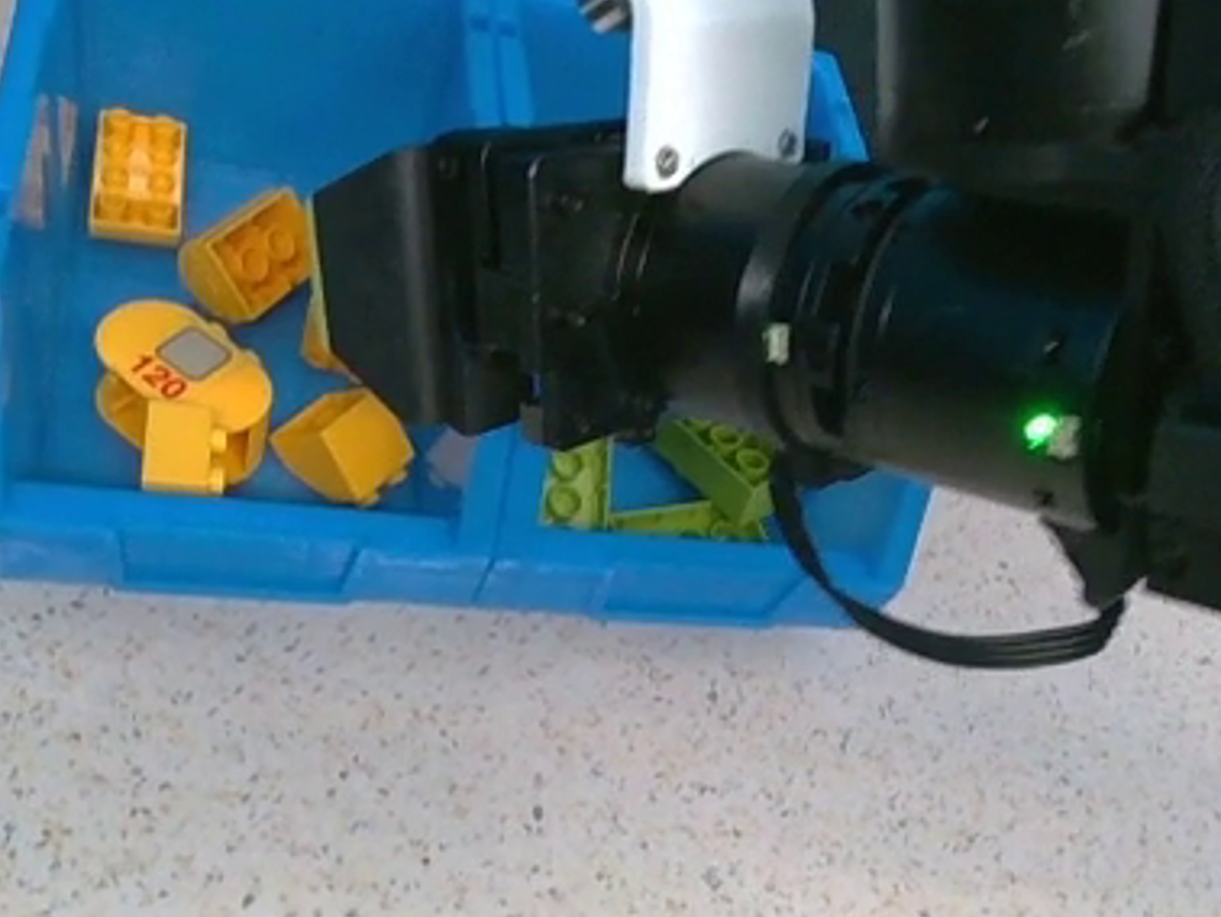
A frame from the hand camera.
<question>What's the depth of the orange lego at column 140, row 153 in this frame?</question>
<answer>Somewhere near 48.6 cm.</answer>
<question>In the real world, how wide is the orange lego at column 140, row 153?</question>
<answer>About 3.3 cm, judging by the image.</answer>
